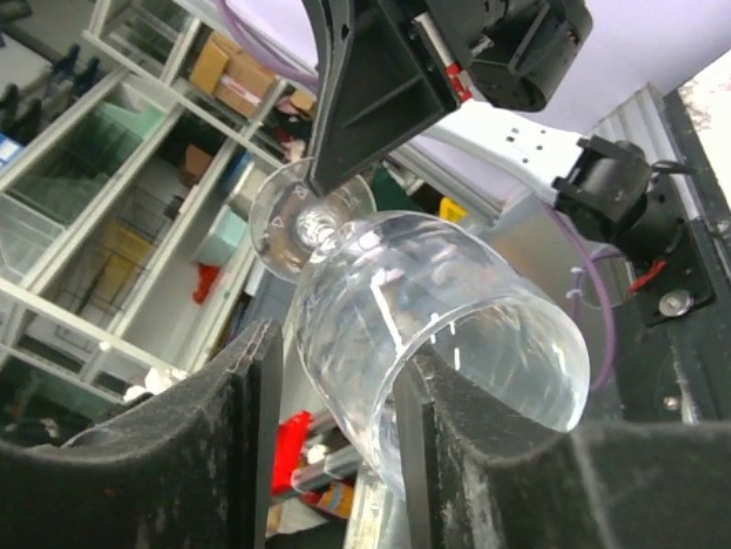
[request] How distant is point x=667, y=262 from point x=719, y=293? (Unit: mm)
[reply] ~67 mm.
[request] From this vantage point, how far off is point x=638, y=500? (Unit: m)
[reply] ~0.031 m.
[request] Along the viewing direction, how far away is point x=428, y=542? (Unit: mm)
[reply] ~75 mm.
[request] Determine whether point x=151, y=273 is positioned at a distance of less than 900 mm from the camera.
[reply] No.
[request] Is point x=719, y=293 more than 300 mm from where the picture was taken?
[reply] Yes.
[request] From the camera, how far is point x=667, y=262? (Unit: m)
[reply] ~0.555 m.
